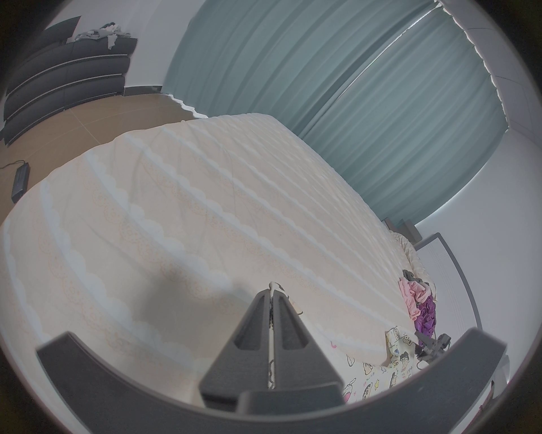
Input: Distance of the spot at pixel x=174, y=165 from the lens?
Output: 188 millimetres.
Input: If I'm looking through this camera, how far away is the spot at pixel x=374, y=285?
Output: 339 millimetres.
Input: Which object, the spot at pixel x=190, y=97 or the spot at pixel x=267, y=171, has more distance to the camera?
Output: The spot at pixel x=190, y=97.
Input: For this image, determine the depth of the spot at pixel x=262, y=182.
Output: 302 millimetres.
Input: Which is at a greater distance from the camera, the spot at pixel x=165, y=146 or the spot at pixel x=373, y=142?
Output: The spot at pixel x=373, y=142.
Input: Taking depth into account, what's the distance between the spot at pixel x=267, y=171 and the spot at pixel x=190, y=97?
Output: 1834 millimetres.
